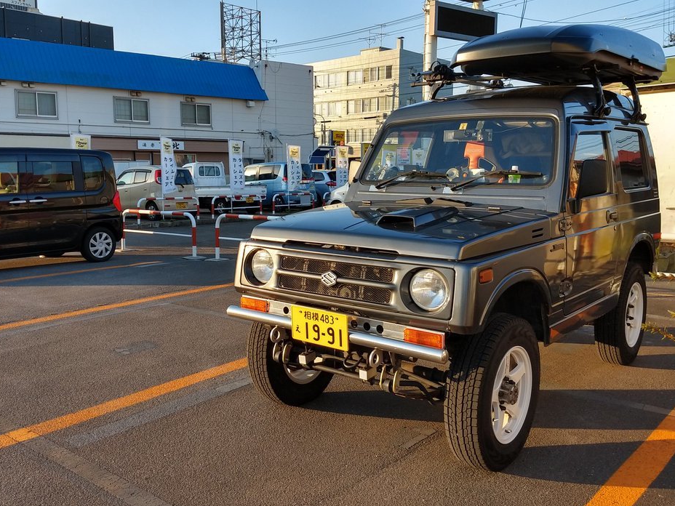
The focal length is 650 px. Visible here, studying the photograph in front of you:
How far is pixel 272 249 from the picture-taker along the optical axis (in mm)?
3852

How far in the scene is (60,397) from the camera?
459cm

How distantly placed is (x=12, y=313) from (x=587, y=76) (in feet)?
20.9

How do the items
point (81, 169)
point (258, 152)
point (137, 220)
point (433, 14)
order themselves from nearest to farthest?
point (81, 169), point (433, 14), point (137, 220), point (258, 152)

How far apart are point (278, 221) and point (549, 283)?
5.57 ft

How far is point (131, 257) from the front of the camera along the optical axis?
38.7 feet

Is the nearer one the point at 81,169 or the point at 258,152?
the point at 81,169

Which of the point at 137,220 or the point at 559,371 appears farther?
the point at 137,220

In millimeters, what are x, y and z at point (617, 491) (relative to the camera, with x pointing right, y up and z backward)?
(1433, -1227, -3456)

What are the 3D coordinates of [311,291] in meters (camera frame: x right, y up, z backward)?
(-0.15, -0.22, -3.65)

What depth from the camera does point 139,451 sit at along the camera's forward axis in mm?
3759

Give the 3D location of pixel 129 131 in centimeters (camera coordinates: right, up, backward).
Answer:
(-1001, 584, -3046)

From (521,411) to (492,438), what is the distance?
375mm

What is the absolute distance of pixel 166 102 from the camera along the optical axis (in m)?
31.6

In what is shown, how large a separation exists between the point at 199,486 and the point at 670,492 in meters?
2.42

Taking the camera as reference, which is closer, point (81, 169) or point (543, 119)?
point (543, 119)

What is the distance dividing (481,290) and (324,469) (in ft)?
4.34

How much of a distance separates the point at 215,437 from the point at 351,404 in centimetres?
105

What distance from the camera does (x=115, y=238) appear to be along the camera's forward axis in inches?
447

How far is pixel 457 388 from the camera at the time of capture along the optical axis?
11.0ft

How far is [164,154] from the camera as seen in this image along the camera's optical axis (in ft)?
64.2

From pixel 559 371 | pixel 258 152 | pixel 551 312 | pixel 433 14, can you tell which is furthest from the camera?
pixel 258 152

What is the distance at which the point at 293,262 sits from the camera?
3.75m
